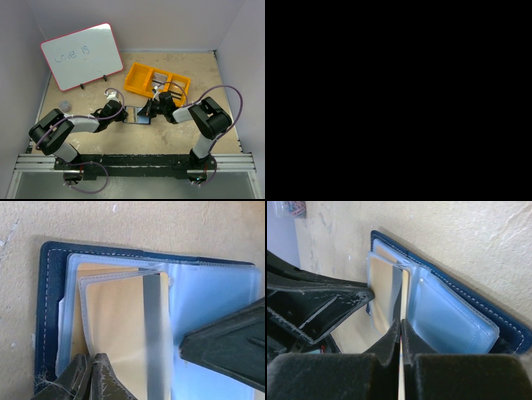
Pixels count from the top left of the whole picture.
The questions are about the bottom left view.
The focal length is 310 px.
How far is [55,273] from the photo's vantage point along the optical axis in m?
0.15

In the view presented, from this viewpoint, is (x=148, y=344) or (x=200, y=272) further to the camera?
(x=200, y=272)

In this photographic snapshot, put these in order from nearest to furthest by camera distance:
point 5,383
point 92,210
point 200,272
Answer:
point 5,383, point 92,210, point 200,272

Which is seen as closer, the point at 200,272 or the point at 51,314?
the point at 51,314

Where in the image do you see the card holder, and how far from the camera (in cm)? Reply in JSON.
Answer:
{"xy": [47, 306], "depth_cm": 14.5}

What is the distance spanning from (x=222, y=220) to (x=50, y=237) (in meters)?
0.13

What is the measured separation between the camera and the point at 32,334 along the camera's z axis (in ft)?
0.47

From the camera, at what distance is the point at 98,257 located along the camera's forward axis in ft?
0.52

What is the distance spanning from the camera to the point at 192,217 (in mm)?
202

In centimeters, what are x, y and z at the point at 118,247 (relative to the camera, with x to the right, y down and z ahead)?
(-0.8, -2.8, 17.0)

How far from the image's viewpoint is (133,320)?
0.17m

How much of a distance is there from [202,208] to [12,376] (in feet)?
0.51

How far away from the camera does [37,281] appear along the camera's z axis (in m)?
0.14

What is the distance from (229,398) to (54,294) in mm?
144

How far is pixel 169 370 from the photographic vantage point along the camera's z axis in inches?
7.26

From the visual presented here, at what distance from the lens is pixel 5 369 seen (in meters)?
0.14

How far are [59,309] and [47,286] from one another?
0.040ft

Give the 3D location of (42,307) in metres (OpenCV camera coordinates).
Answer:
(-0.043, 0.003, 0.144)
